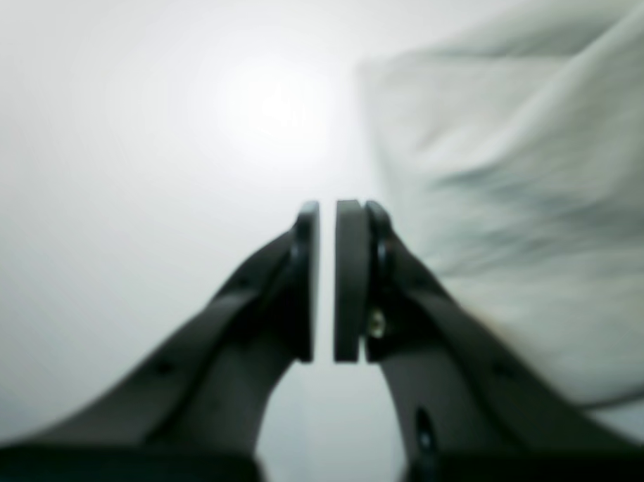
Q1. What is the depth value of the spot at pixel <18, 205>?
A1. 0.273 meters

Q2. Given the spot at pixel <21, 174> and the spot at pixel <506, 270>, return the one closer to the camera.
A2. the spot at pixel <506, 270>

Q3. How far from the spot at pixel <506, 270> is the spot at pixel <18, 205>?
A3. 0.319 meters

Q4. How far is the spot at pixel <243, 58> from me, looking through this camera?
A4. 0.227 meters

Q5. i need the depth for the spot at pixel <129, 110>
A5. 0.249 meters

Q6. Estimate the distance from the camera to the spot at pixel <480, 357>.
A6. 0.064 meters

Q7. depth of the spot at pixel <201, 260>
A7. 0.236 meters

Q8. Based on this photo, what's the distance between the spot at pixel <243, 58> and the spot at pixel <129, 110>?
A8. 0.084 meters

